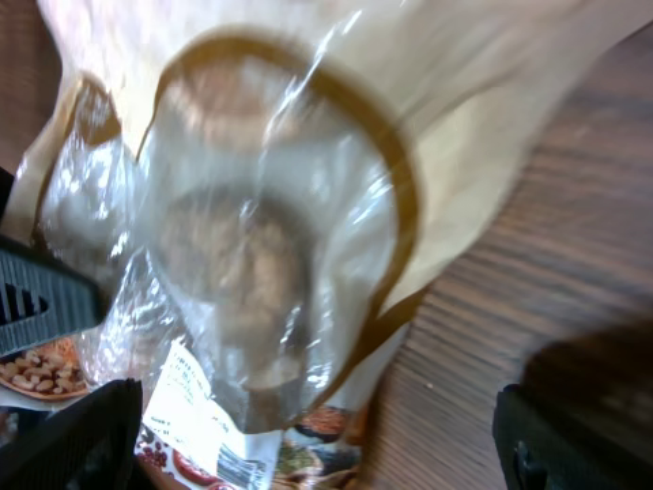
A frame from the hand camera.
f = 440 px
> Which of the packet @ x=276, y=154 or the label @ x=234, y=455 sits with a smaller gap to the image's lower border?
The label
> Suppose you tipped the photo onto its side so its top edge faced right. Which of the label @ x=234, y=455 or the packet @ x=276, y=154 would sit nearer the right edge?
The packet
